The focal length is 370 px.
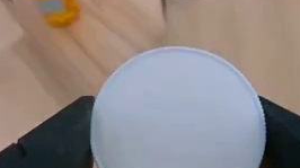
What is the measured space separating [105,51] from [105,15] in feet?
0.139

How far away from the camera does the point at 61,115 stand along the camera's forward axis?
0.296 feet

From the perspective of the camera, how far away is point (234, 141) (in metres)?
0.092

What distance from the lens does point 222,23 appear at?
0.282m

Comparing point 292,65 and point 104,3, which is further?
point 104,3

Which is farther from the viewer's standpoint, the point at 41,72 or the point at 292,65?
the point at 41,72

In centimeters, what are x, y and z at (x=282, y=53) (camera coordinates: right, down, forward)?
(9.5, -2.2, 26.5)

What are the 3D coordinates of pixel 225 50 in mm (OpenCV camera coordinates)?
(55, -26, 272)

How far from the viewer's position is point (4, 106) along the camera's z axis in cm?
33.0

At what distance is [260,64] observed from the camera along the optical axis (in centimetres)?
26.3

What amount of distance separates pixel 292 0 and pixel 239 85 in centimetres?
21.6

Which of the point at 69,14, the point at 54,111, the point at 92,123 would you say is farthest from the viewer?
the point at 69,14

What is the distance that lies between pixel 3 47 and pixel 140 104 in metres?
0.303

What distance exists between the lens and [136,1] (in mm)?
363

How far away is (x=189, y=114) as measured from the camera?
0.095 meters

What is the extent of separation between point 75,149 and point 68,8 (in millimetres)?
282

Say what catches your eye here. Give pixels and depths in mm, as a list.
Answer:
- upright bottle (176,131): 94 mm

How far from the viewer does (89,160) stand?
94 mm
